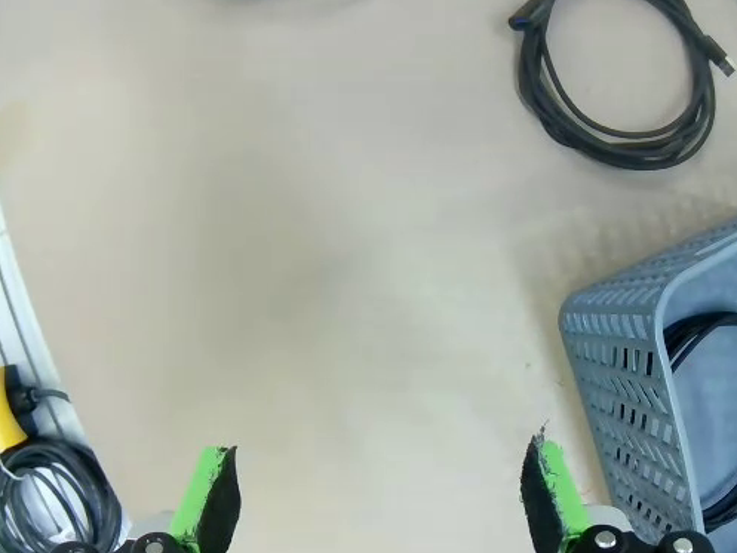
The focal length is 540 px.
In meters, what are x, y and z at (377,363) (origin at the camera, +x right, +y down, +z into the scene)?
(0.005, 0.052, 0.316)

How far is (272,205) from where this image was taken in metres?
0.314

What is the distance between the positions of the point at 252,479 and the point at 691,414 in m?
0.305

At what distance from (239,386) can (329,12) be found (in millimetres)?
242

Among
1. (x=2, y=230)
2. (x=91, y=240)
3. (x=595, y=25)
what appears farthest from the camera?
(x=2, y=230)

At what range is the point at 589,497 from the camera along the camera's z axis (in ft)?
1.059

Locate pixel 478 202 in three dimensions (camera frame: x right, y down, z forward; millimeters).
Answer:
(67, -46, 321)

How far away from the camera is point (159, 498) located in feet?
1.002

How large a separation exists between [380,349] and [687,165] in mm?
255

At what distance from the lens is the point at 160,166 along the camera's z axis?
0.309 metres

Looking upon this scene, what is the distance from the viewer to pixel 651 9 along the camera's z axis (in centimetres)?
33.4

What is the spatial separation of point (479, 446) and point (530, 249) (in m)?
0.128

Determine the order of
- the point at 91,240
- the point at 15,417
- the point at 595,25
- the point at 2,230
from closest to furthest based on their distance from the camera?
the point at 91,240 → the point at 595,25 → the point at 15,417 → the point at 2,230

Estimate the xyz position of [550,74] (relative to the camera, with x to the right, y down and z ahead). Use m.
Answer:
(0.116, -0.131, 0.314)

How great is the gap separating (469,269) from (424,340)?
5.1cm

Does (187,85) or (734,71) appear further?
(734,71)

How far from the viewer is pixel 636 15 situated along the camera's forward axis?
13.11 inches

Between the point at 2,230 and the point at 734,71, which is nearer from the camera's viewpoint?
the point at 734,71

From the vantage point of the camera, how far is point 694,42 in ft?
1.072

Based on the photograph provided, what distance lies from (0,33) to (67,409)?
1.083ft

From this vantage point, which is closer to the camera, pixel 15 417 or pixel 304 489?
pixel 304 489

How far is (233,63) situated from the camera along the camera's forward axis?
1.028 ft

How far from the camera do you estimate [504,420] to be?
32.0cm
